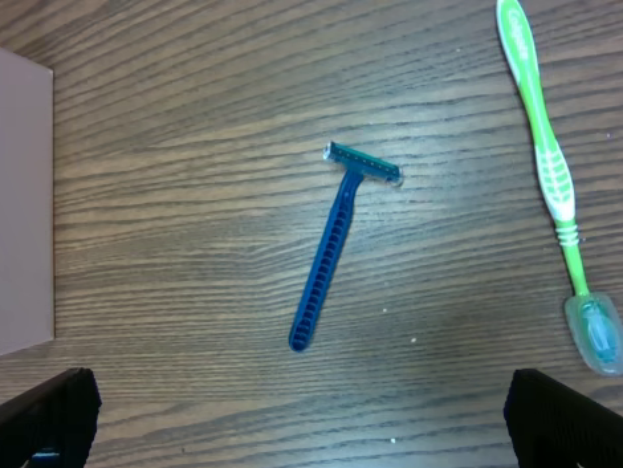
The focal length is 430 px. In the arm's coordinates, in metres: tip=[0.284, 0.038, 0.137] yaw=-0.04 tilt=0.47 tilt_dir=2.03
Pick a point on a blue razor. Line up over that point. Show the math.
Blue razor: at (362, 165)
Where the gripper would land: (361, 296)
Offset right in the picture ≈ 0.001 m
Offset up in the picture ≈ 0.071 m
Picture right, in the arm's axes = (cos(yaw), sin(yaw)) = (cos(-0.04), sin(-0.04)) = (0.999, -0.040)
Picture up, in the arm's axes = (-sin(yaw), cos(yaw)) = (0.040, 0.999)
Move = offset right · picture right + offset up · picture up = 0.001 · (0.999, -0.040) + 0.071 · (0.040, 0.999) = (0.004, 0.071) m
New position = tip + move = (0.284, 0.038) + (0.004, 0.071) = (0.288, 0.109) m
Length of the move = √(0.004² + 0.071²) = 0.071 m
Lined up to begin with (within 0.02 m)? 0.071 ≥ 0.02, so no
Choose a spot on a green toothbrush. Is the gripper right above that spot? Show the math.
Green toothbrush: at (595, 324)
Where the gripper would land: (361, 296)
Offset right in the picture ≈ 0.106 m
Offset up in the picture ≈ -0.006 m
Picture right, in the arm's axes = (cos(yaw), sin(yaw)) = (cos(-0.04), sin(-0.04)) = (0.999, -0.040)
Picture up, in the arm's axes = (-sin(yaw), cos(yaw)) = (0.040, 0.999)
Move = offset right · picture right + offset up · picture up = 0.106 · (0.999, -0.040) + (-0.006) · (0.040, 0.999) = (0.106, -0.010) m
New position = tip + move = (0.284, 0.038) + (0.106, -0.010) = (0.390, 0.028) m
Length of the move = √(0.106² + (-0.010)²) = 0.106 m
Lined up (within 0.02 m)? 0.106 ≥ 0.02, so no
